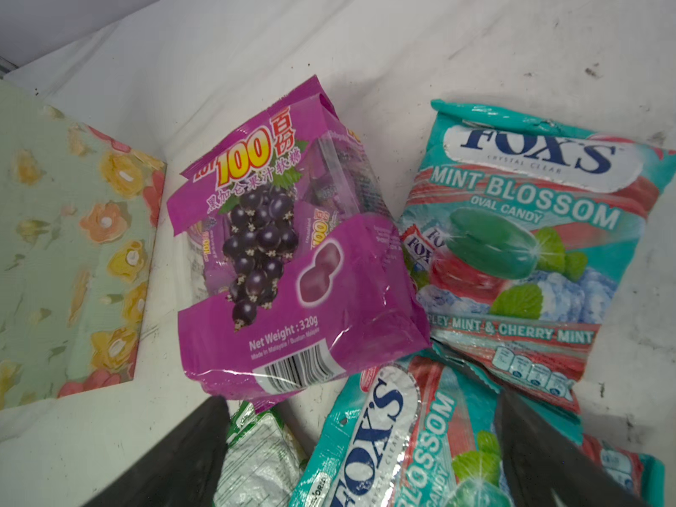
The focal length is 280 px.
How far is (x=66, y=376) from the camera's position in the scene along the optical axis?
0.239 metres

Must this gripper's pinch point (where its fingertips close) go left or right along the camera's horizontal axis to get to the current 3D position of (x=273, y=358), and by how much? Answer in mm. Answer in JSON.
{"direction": "left", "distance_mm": 41}

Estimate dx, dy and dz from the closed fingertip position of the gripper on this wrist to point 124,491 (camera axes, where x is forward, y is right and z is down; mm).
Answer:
(-32, -52, -2)

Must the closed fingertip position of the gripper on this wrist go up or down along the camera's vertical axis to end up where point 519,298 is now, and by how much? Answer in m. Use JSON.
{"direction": "up", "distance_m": 0.026}

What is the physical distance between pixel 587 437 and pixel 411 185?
17.1 centimetres

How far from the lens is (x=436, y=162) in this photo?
0.599 feet

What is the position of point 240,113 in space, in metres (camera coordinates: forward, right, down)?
(0.294, -0.098, -0.134)

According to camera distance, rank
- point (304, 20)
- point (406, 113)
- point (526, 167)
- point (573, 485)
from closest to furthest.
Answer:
point (573, 485), point (526, 167), point (406, 113), point (304, 20)

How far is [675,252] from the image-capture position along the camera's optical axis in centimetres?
14.6

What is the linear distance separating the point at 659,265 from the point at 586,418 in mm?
90

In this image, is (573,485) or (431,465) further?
(431,465)

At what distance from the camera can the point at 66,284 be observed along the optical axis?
23.3 centimetres

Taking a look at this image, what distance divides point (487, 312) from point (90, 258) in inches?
11.83

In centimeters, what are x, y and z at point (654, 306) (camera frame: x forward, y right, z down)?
(14.6, 17.5, 2.7)

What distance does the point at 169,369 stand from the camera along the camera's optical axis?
0.275 m

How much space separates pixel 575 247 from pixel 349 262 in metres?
0.114

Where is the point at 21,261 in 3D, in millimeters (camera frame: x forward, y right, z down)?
(208, -214, 5)

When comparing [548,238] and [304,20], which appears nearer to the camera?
[548,238]

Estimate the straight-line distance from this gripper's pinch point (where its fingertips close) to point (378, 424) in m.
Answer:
0.082

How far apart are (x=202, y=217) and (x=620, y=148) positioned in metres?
0.244

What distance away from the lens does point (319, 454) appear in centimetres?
18.2

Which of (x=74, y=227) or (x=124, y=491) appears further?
(x=74, y=227)

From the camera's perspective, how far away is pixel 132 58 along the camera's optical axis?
38.5cm

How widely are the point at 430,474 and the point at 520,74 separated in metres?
0.245

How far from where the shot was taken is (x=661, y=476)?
124mm

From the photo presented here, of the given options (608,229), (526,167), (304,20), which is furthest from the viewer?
(304,20)

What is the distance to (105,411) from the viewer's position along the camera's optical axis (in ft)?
0.976
